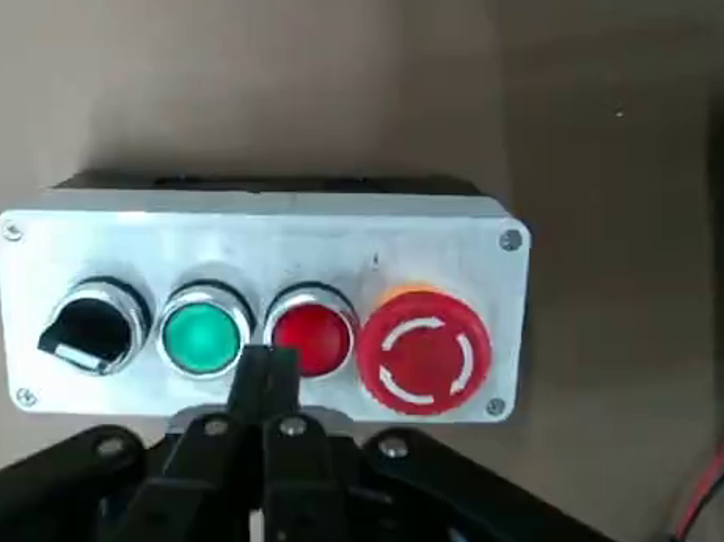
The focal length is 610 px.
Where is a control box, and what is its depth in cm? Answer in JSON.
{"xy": [137, 283], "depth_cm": 19.3}
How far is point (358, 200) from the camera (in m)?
0.21
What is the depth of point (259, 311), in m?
0.19
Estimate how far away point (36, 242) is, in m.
0.19
